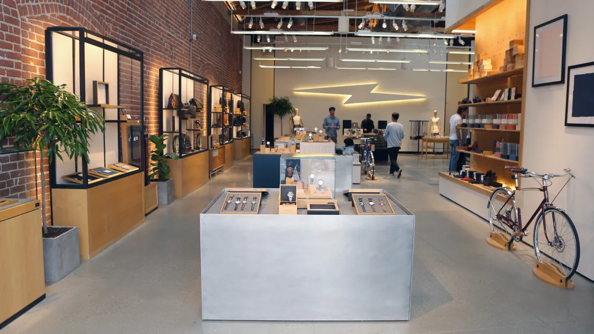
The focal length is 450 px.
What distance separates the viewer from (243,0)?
346 inches

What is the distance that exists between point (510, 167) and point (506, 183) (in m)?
2.28

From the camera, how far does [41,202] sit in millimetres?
4363

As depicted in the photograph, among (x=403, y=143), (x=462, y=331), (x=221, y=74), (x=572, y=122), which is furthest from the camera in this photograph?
(x=403, y=143)

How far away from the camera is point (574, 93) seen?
4496 millimetres

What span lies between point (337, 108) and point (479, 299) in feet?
51.2

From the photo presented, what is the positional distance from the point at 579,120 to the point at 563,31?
3.25ft

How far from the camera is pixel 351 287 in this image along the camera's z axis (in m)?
3.29

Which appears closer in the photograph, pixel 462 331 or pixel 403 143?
pixel 462 331

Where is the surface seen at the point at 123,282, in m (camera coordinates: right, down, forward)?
(-1.60, 1.06, 4.12)

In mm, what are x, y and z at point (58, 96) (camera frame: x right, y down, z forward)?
(-2095, -618, 3941)

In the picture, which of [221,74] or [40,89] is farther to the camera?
[221,74]

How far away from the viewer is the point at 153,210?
7.19m

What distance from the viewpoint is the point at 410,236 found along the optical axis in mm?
3256

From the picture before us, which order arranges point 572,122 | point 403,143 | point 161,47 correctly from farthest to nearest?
point 403,143, point 161,47, point 572,122

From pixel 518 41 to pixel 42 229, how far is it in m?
6.49

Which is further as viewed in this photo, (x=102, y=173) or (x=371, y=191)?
(x=102, y=173)

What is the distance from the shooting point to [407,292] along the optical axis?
3309 millimetres

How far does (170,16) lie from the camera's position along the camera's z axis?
8.74m

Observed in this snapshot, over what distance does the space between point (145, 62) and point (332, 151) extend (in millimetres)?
3563

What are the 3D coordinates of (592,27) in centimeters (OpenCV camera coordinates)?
(279, -131, 423)

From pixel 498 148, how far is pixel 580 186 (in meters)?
2.56

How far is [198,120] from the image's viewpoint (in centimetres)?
978
